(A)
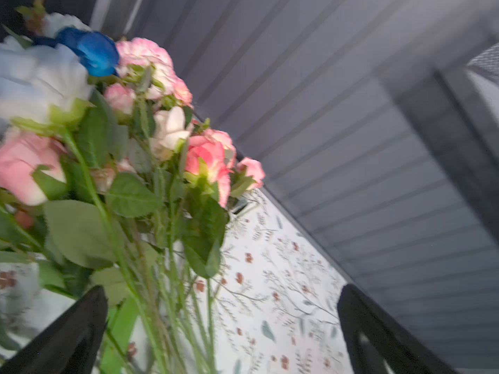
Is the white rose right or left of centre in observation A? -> left
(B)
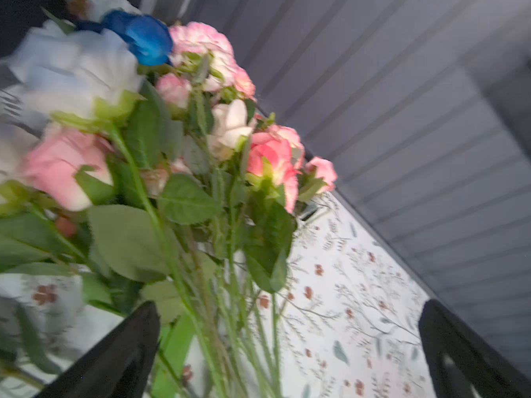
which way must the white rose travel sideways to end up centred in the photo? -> right
